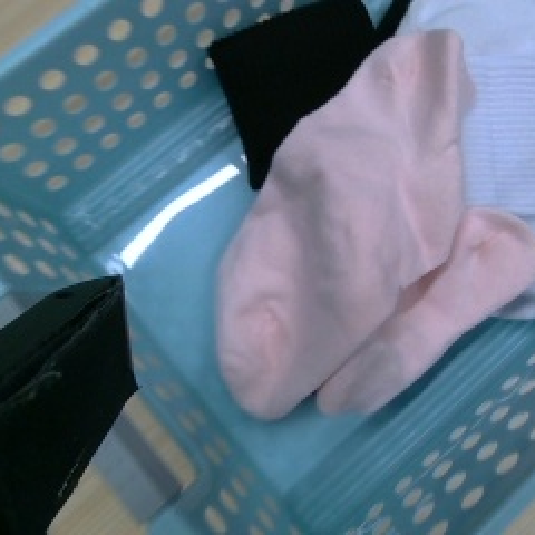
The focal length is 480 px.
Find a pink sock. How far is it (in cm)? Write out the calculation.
Pixel: (495, 264)
Edge pixels: (333, 414), (524, 223)
Apparent span = sqrt((524 - 333)**2 + (414 - 223)**2) = 270 px
Physical span ~ 11.0 cm
Depth = focal length * physical span / apparent span = 480 * 11.0 / 270 = 19.6 cm
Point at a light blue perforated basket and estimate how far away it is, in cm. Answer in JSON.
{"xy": [70, 168], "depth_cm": 21.2}
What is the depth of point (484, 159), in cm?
20.8
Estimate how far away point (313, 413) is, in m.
0.217
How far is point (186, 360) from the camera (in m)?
0.220
